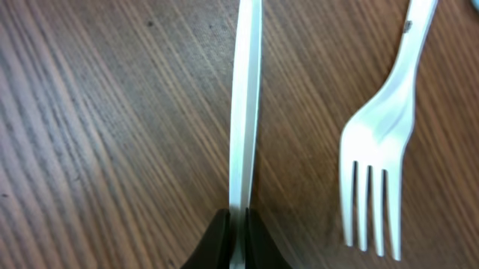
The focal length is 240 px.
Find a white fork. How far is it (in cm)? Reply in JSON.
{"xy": [378, 128], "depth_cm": 10.0}
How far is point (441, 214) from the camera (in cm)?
10.3
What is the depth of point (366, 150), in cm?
10.1
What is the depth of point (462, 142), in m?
0.102
